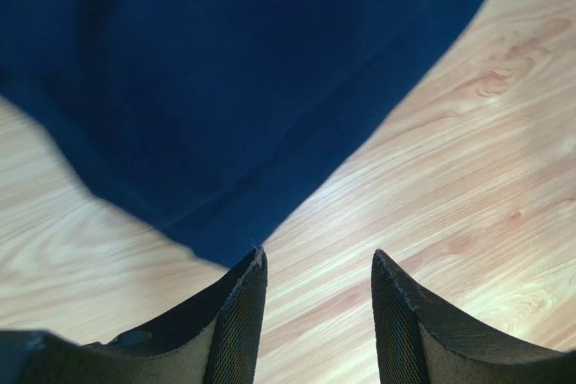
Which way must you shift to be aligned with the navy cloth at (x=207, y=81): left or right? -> left
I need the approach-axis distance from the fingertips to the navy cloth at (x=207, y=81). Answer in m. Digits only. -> 0.099
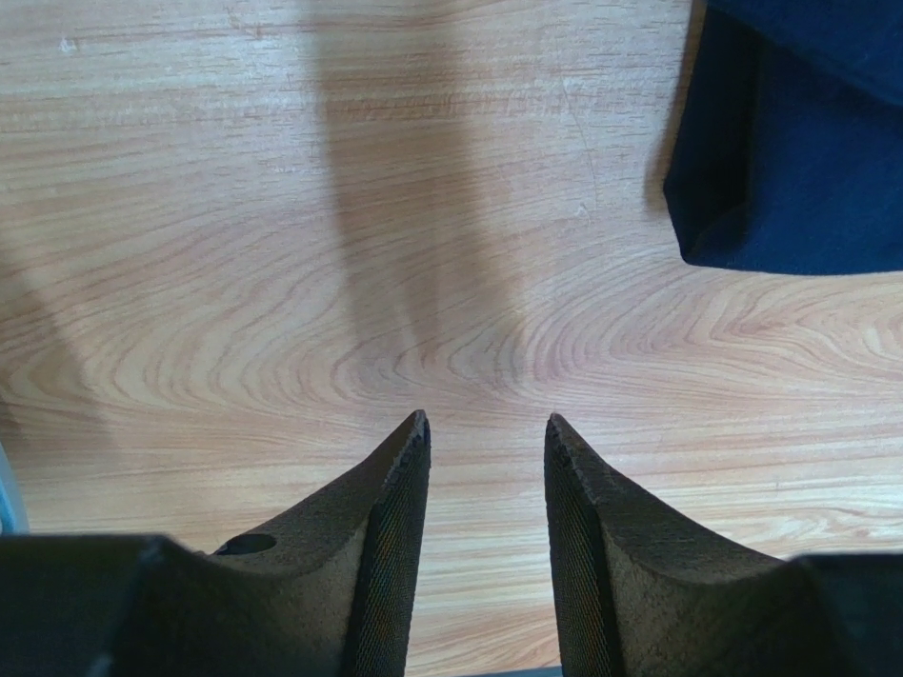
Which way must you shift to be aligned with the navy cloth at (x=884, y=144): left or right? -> right
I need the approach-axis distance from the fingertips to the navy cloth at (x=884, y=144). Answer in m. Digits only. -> 0.023
